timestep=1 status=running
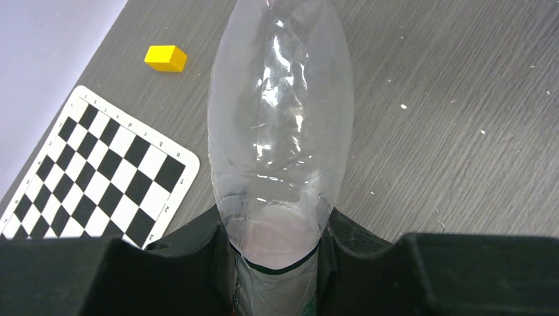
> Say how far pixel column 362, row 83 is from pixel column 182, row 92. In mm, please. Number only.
232
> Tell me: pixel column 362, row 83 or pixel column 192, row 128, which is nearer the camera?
pixel column 362, row 83
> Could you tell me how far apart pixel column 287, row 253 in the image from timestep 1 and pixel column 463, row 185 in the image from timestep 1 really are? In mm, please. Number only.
189
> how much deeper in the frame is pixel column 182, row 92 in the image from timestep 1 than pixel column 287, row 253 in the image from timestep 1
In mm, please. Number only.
292
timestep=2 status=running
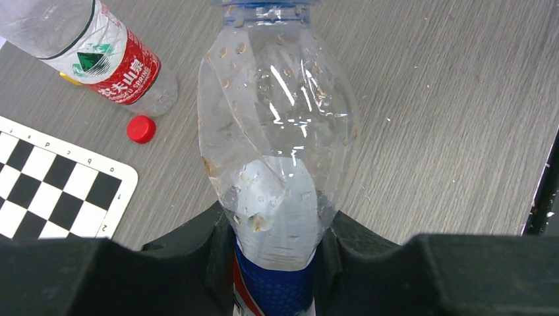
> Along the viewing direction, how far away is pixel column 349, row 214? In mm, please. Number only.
256
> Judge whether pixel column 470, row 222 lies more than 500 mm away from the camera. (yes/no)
no
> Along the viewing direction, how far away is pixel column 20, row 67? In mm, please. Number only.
416
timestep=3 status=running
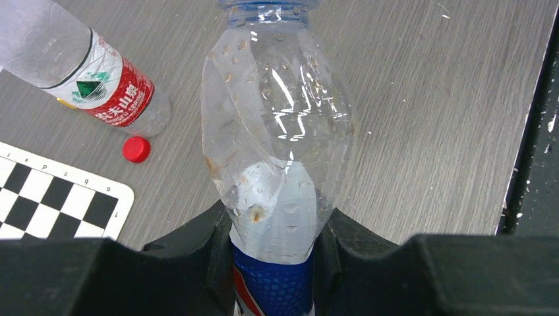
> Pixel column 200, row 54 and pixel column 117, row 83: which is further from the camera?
pixel column 200, row 54
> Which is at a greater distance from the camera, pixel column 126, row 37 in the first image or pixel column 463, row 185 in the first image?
pixel column 126, row 37 in the first image
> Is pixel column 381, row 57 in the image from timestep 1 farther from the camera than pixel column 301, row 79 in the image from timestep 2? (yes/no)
yes
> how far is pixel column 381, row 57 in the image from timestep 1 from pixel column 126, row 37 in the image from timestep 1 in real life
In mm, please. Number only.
417
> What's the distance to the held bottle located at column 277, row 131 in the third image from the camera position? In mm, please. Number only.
79
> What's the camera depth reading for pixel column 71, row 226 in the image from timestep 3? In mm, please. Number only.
335
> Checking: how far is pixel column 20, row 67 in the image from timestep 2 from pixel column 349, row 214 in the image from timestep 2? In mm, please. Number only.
507
